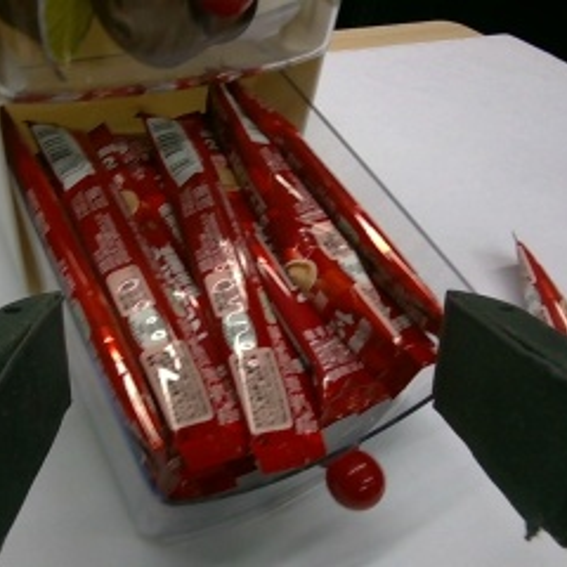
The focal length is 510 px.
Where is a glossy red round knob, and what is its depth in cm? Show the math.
Pixel: (357, 480)
Endpoints: (343, 455), (369, 507)
Apparent span = √((369 − 343)² + (507 − 455)²) = 58 px
True span ≈ 1.6 cm
Depth = focal length × true span ÷ apparent span = 510 × 1.6 ÷ 58 = 14.1 cm
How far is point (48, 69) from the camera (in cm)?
15.1
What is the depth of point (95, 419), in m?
0.180
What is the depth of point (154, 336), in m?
0.149
